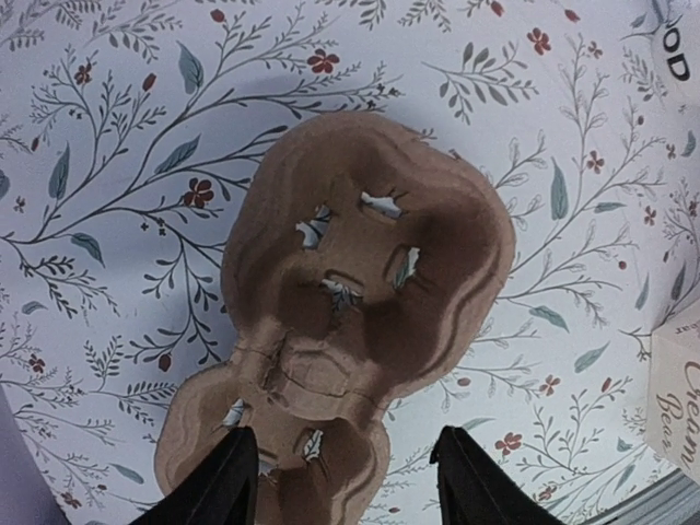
State whether the brown pulp cup carrier @ x=314, y=366 appears left or right of the gripper.
Answer: left
What's the camera depth reading for the brown pulp cup carrier @ x=314, y=366?
Answer: about 14.3 cm
